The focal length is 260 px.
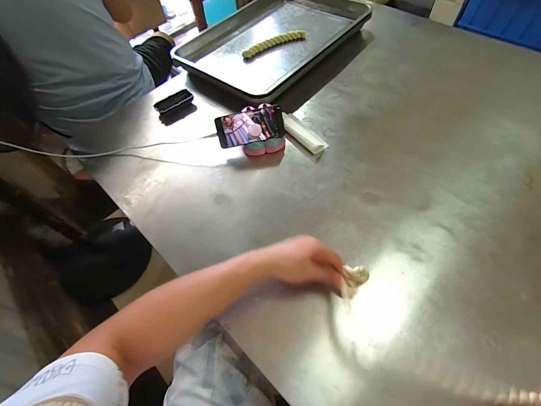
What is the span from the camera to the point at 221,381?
0.47 meters

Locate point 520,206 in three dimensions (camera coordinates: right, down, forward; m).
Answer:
(0.502, 0.008, 0.526)

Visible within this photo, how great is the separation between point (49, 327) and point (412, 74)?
4.514ft

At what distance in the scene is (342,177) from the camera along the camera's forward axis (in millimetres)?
590

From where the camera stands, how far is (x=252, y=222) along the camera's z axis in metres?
0.56

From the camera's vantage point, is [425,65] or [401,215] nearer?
[401,215]

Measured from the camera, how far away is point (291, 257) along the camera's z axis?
1.299ft

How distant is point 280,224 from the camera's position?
0.55 meters

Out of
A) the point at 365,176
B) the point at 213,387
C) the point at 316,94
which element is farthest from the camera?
the point at 316,94

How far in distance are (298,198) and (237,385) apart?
1.246ft

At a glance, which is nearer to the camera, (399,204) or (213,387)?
(213,387)

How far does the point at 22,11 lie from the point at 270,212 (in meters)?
0.79

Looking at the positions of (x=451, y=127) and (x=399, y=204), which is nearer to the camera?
(x=399, y=204)

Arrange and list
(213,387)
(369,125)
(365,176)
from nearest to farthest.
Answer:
(213,387) → (365,176) → (369,125)

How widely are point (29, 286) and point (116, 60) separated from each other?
835 millimetres

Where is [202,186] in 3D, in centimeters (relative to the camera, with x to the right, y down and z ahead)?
(-15.8, -3.8, 60.8)

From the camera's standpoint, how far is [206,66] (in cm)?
81.7

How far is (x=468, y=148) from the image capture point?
0.61 m

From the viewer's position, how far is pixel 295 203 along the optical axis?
0.57m

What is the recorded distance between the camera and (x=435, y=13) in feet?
5.49

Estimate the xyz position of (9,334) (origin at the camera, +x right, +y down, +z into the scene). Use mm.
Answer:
(-733, 370, 734)

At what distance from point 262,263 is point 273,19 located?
914mm

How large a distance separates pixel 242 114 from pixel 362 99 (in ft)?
1.13
